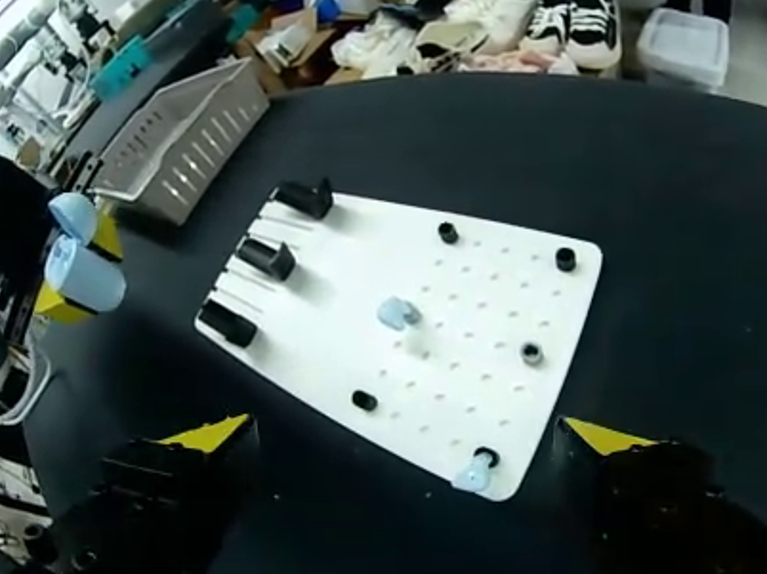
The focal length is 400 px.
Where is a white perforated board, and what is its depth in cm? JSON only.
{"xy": [451, 382], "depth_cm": 22.2}
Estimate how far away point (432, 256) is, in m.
0.269
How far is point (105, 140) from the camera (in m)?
1.020
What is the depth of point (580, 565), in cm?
15.1
